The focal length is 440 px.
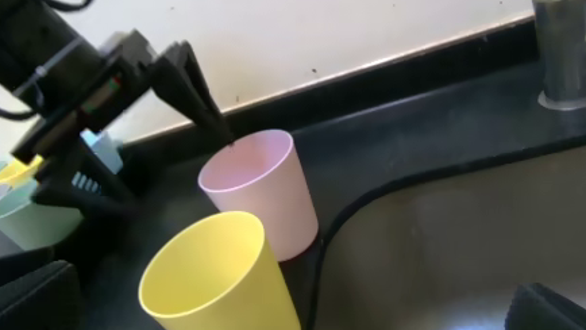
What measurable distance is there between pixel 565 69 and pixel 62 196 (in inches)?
15.12

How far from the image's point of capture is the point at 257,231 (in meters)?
0.25

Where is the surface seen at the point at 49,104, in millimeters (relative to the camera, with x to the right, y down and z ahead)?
(-147, -36, 263)

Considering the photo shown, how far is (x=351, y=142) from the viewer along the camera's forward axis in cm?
44.1

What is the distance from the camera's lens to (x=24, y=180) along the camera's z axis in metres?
0.51

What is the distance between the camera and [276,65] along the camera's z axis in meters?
0.49

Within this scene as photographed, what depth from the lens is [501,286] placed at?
379 mm

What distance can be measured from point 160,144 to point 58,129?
0.29 metres

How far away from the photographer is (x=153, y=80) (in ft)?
0.86

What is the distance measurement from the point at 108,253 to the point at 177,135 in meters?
0.16

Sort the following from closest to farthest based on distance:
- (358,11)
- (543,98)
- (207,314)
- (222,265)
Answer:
(207,314)
(222,265)
(543,98)
(358,11)

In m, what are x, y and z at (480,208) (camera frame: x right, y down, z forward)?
(0.152, 0.035, 0.360)

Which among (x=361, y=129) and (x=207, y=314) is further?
(x=361, y=129)

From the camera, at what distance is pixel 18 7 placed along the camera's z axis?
24.4 centimetres

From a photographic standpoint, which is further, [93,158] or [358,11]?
[358,11]

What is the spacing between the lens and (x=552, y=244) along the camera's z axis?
36.1cm

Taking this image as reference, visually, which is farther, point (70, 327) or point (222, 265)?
point (222, 265)

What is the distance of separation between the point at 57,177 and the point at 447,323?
12.98 inches

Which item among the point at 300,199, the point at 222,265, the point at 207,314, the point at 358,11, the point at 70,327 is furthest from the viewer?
the point at 358,11

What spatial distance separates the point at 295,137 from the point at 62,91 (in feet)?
0.91

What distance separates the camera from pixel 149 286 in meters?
0.25

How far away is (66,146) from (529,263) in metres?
0.38

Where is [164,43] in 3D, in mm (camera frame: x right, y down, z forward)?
(-148, -139, 501)
